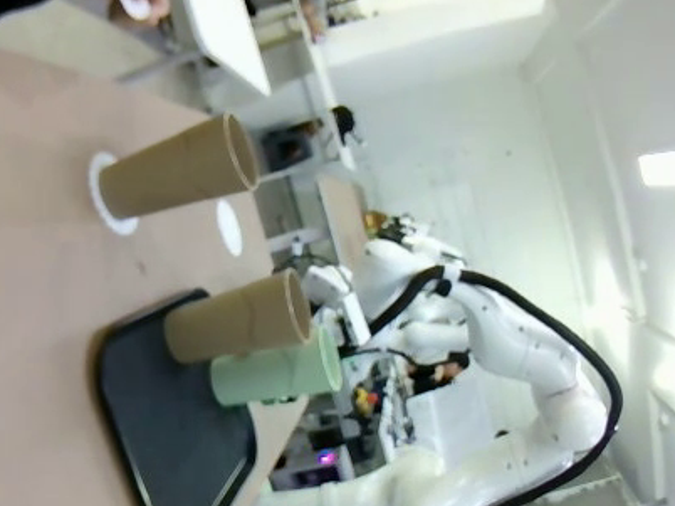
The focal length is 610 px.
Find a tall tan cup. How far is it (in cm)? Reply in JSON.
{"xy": [209, 162], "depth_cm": 59.0}
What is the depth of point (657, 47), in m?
2.49
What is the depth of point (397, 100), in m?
5.10
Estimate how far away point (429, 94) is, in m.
5.04
